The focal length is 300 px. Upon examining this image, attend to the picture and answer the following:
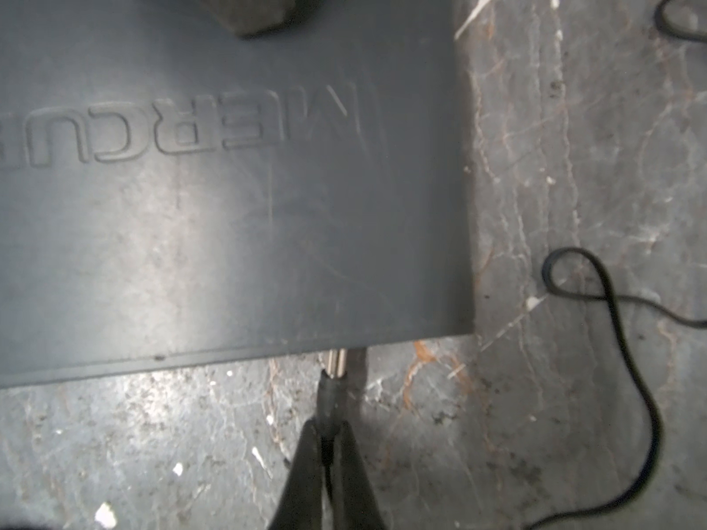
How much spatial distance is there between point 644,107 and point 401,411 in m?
0.122

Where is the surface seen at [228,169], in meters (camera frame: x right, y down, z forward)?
(-0.033, -0.023, 0.075)

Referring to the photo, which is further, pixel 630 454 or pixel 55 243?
pixel 630 454

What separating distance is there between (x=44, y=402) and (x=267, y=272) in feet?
0.282

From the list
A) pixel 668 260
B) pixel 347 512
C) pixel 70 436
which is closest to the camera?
pixel 347 512

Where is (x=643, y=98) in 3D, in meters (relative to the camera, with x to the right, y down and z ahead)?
(0.093, -0.051, 0.105)

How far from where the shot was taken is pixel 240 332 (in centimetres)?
7.5

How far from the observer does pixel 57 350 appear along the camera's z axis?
70mm

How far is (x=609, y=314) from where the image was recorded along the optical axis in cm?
10.6

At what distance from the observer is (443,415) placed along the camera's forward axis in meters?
0.101

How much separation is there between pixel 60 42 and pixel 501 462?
0.575 ft

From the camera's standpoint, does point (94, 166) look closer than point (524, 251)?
Yes

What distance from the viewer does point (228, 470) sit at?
0.094 metres

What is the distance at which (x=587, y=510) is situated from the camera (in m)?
0.108

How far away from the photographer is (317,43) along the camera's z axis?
77mm

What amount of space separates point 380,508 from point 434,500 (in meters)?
0.054

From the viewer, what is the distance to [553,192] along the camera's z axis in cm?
10.3
